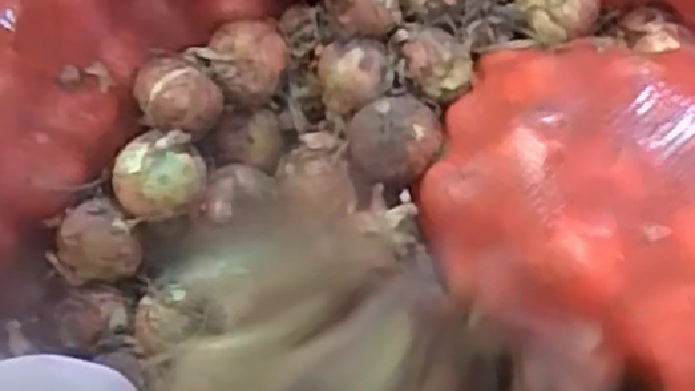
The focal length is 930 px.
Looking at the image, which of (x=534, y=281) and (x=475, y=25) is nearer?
(x=534, y=281)

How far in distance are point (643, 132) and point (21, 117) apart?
0.574 m

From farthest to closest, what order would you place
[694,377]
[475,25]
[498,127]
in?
1. [475,25]
2. [498,127]
3. [694,377]

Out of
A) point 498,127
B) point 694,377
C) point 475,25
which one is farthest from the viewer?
point 475,25

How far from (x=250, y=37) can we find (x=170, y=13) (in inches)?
3.32

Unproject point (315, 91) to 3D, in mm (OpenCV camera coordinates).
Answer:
(-34, -109, 973)

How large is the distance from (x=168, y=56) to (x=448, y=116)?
28.9cm

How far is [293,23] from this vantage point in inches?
39.36

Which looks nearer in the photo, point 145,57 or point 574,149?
point 574,149

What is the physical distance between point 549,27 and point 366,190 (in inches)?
10.05

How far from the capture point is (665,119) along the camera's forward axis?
0.846 meters

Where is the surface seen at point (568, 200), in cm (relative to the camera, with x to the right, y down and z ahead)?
(19.2, 0.4, 83.6)

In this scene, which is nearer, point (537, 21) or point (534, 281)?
point (534, 281)

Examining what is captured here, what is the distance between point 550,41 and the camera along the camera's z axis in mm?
987

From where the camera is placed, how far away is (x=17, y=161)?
2.823 ft

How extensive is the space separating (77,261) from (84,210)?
4.9 centimetres

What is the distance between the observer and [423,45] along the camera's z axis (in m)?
0.945

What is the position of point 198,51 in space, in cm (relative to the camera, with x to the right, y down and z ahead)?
(-14.8, -14.3, 91.2)

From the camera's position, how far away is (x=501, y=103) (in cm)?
91.6

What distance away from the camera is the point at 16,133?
0.862 metres

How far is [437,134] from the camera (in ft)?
3.013

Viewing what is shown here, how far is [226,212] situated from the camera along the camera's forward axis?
928 mm

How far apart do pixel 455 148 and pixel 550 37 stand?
0.173 m
